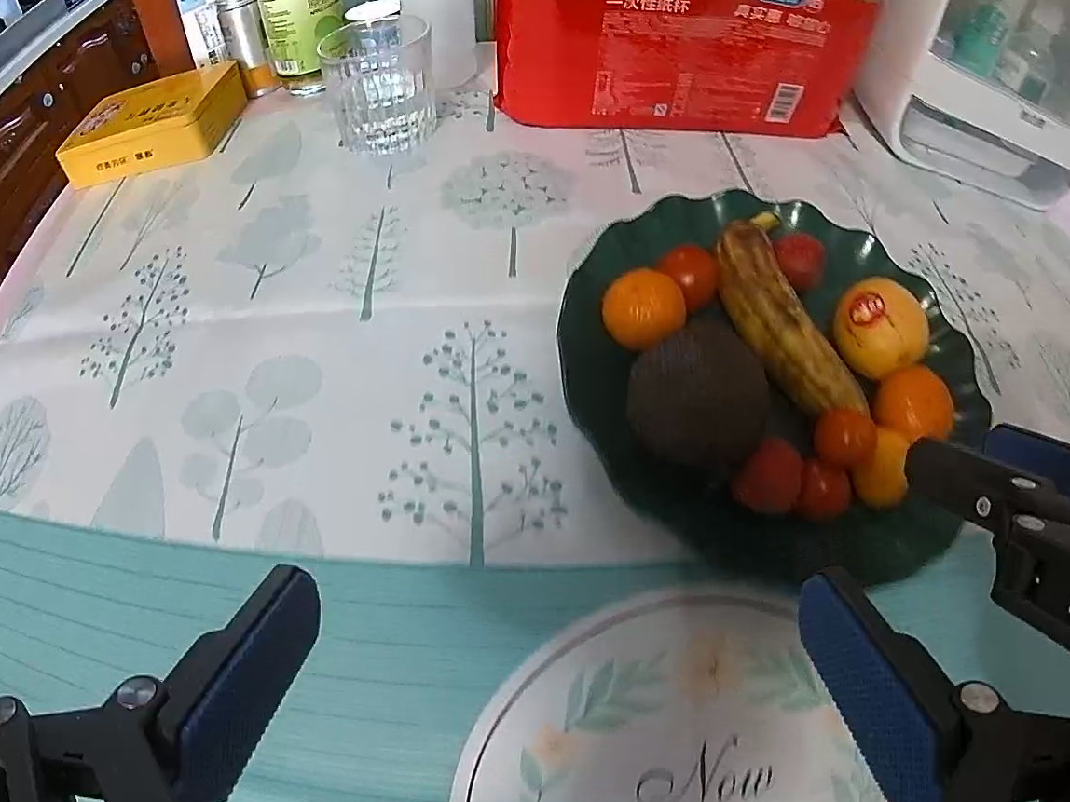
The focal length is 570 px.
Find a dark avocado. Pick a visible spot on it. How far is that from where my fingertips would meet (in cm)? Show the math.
Where the fingertips would meet: at (550, 558), depth ≈ 13.1 cm
Dark avocado: at (697, 394), depth ≈ 21.6 cm
Ahead = object depth − fingertip depth = 21.6 − 13.1 = 8.5 cm
Right of the fingertips ≈ 5.6 cm
Down from the fingertips ≈ -4.1 cm
Straight-line distance = √(ahead² + right² + down²) = √(8.5² + 5.6² + (-4.1)²) = 11.0 cm
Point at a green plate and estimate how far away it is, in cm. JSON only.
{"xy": [884, 545], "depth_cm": 22.8}
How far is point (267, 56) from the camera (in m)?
0.407
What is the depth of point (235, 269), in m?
0.320
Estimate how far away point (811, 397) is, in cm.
24.8
